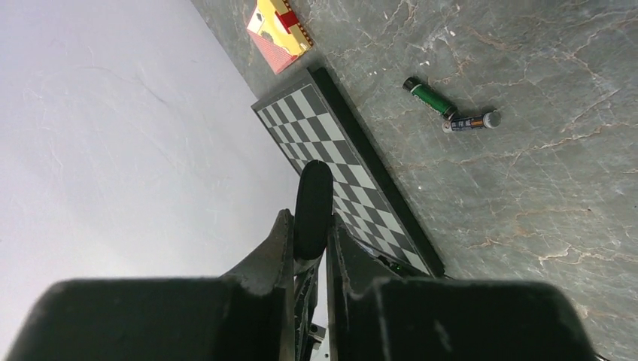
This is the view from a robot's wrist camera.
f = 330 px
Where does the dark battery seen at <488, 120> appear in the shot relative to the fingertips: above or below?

above

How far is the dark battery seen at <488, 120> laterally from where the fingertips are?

10.6 centimeters right

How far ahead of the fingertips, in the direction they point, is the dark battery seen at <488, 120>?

roughly 7.3 centimeters

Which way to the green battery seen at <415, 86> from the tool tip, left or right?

right

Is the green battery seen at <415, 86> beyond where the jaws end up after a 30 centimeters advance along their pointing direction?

no

